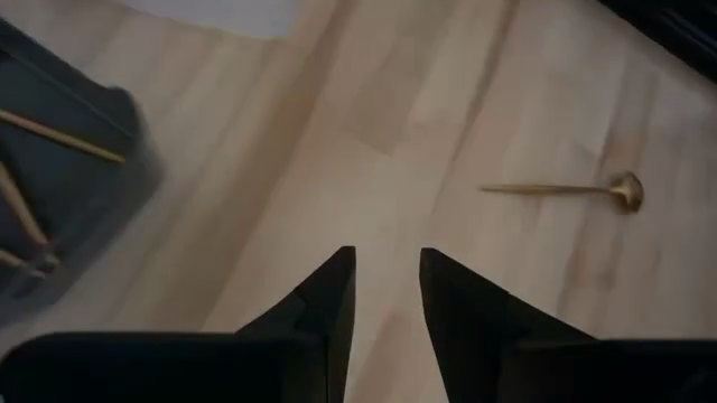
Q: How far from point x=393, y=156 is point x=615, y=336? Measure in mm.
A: 252mm.
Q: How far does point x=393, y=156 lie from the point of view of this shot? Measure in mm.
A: 282mm.
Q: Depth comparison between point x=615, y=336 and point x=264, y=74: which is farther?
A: Point x=615, y=336.
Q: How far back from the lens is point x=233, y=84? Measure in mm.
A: 256mm.
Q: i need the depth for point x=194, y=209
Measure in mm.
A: 235mm.
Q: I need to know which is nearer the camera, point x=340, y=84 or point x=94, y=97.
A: Point x=94, y=97.
